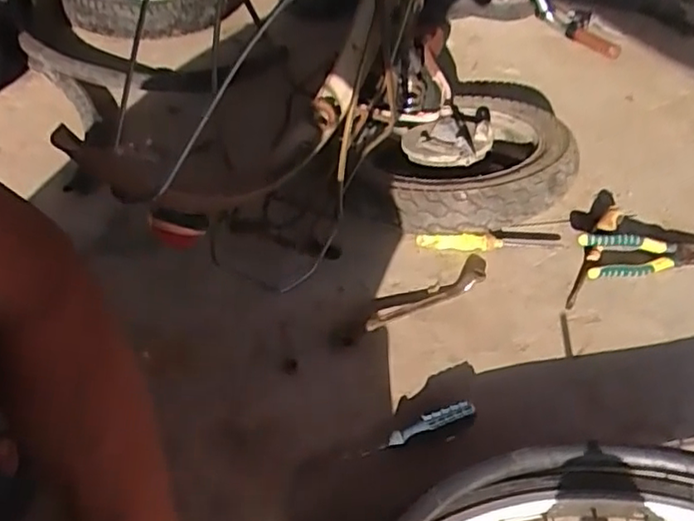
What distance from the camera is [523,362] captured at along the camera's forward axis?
776mm

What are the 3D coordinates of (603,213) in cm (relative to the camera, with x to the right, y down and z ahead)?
(38.6, -7.0, 95.6)

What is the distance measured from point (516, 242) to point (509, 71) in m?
0.534

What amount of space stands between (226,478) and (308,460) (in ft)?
0.276

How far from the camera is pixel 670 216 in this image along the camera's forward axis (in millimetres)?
968

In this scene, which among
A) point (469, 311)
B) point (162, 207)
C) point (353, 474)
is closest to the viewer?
point (162, 207)

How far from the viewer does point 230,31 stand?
1481 mm

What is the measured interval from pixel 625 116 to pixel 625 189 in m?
0.303

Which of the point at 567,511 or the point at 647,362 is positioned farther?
the point at 647,362

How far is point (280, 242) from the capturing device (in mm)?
834

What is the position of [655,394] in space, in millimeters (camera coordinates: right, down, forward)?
(359, 156, 738)

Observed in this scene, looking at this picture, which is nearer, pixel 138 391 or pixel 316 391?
pixel 138 391

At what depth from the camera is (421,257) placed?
0.914 meters

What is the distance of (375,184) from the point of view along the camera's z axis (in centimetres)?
88.2

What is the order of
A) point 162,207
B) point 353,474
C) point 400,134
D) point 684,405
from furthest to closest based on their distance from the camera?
point 400,134 > point 684,405 > point 353,474 > point 162,207

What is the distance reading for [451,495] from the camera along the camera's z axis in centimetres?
59.2

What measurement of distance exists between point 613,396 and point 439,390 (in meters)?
0.208

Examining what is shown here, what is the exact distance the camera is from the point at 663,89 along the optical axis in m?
1.268

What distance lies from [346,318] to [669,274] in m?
0.454

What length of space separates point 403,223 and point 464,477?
0.335 meters

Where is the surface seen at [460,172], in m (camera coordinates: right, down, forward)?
(0.159, -0.123, 0.895)

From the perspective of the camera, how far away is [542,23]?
1.491 meters

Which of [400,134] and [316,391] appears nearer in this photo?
[316,391]
